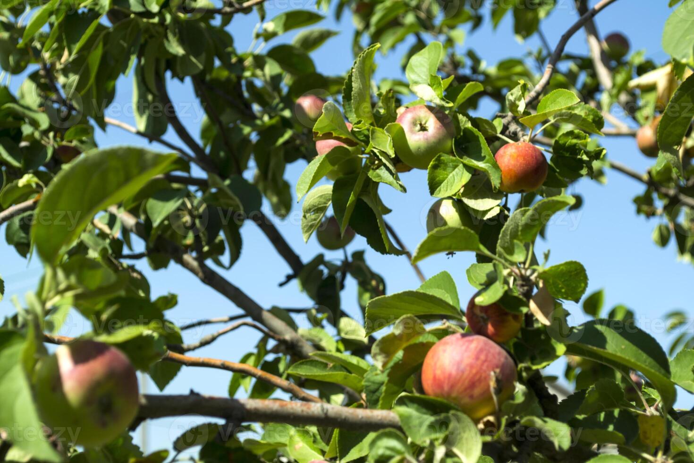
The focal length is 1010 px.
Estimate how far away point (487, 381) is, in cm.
72.8
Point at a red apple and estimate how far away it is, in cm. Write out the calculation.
Location: (87, 391)
Endpoints: (51, 355), (123, 430)
Apparent span = sqrt((123 - 51)^2 + (430 - 355)^2) = 104 px
True span ≈ 6.3 cm
Distance from the camera = focal length * true span / apparent span = 1010 * 6.3 / 104 = 61.2 cm
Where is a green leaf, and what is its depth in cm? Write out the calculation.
Location: (92, 193)
Endpoints: (32, 238), (149, 150)
Apparent span = sqrt((149 - 32)^2 + (238 - 150)^2) = 146 px
True span ≈ 8.9 cm
Distance from the camera = focal length * true span / apparent span = 1010 * 8.9 / 146 = 61.6 cm
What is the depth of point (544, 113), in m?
0.906
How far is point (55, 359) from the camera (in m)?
0.610
